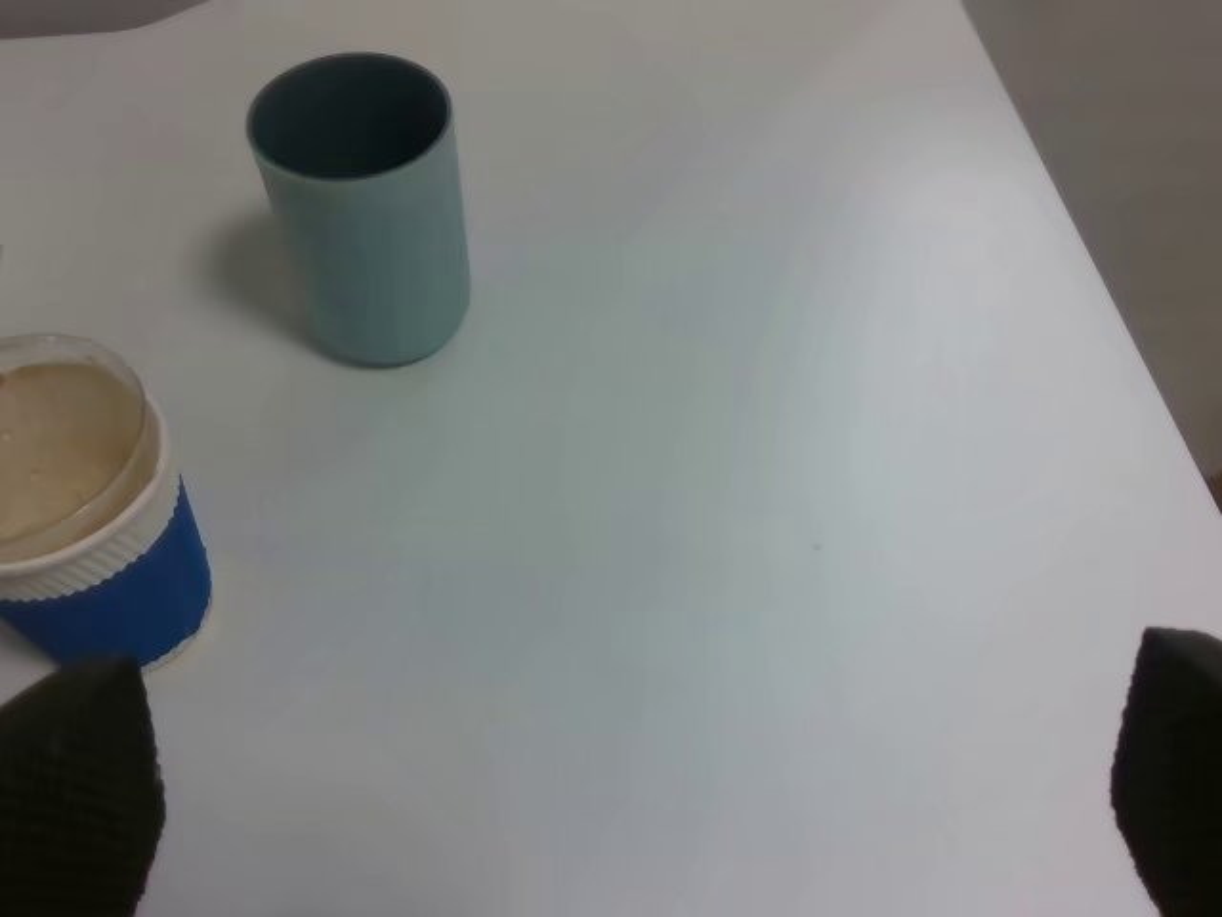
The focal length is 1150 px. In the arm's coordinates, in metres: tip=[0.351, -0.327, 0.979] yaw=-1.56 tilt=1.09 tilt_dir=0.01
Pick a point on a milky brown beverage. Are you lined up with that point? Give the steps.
Milky brown beverage: at (60, 449)
Where the gripper would land if it went straight down: below the picture
Offset right in the picture ≈ -0.158 m
Offset up in the picture ≈ 0.162 m
Picture right, in the arm's axes = (cos(yaw), sin(yaw)) = (cos(-1.56), sin(-1.56)) = (0.011, -1.000)
Picture up, in the arm's axes = (-sin(yaw), cos(yaw)) = (1.000, 0.011)
Move = offset right × picture right + offset up × picture up = -0.158 × (0.011, -1.000) + 0.162 × (1.000, 0.011) = (0.160, 0.160) m
Target = tip + move = (0.351, -0.327) + (0.160, 0.160) = (0.511, -0.167) m
Distance to move = √(0.160² + 0.160²) = 0.226 m
Lined up (within 0.02 m)? 0.226 ≥ 0.02, so no
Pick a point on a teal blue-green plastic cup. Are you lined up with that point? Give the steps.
Teal blue-green plastic cup: at (365, 207)
Where the gripper would land if it went straight down: below the picture
Offset right in the picture ≈ -0.082 m
Offset up in the picture ≈ 0.255 m
Picture right, in the arm's axes = (cos(yaw), sin(yaw)) = (cos(-1.56), sin(-1.56)) = (0.011, -1.000)
Picture up, in the arm's axes = (-sin(yaw), cos(yaw)) = (1.000, 0.011)
Move = offset right × picture right + offset up × picture up = -0.082 × (0.011, -1.000) + 0.255 × (1.000, 0.011) = (0.254, 0.085) m
Target = tip + move = (0.351, -0.327) + (0.254, 0.085) = (0.605, -0.242) m
Distance to move = √(0.254² + 0.085²) = 0.268 m
Lined up (within 0.02 m)? 0.268 ≥ 0.02, so no
